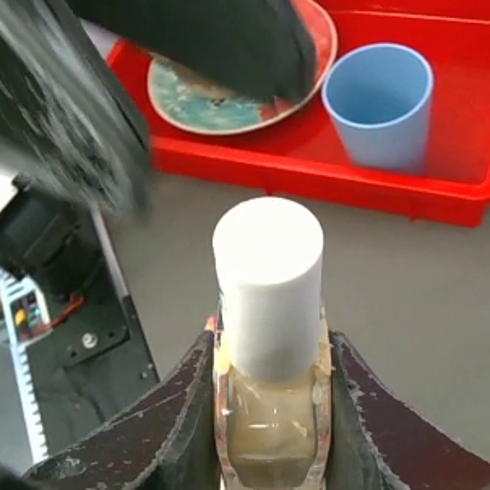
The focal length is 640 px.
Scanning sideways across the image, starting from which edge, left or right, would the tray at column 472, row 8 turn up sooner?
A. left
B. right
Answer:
B. right
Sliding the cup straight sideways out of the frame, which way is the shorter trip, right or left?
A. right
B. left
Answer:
A. right
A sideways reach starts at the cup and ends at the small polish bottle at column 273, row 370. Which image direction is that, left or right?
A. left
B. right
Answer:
A. left
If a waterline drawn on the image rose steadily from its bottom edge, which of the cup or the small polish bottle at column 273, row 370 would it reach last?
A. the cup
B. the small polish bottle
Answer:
A. the cup
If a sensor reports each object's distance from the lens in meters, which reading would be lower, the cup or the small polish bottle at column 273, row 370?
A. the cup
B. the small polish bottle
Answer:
B. the small polish bottle
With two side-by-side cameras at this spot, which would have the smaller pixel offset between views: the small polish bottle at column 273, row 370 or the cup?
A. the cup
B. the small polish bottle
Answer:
A. the cup
